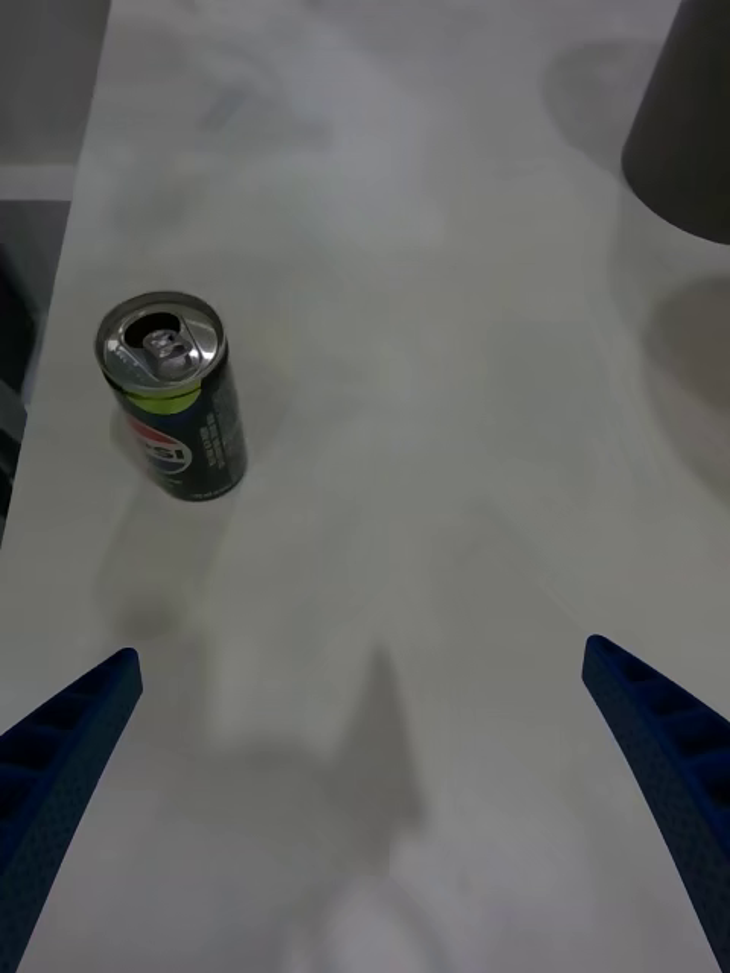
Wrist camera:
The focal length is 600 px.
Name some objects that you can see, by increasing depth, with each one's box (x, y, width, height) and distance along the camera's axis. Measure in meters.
black pepsi can: [96, 292, 150, 210]; 0.234 m
dark gray cylinder: [622, 0, 108, 243]; 0.425 m

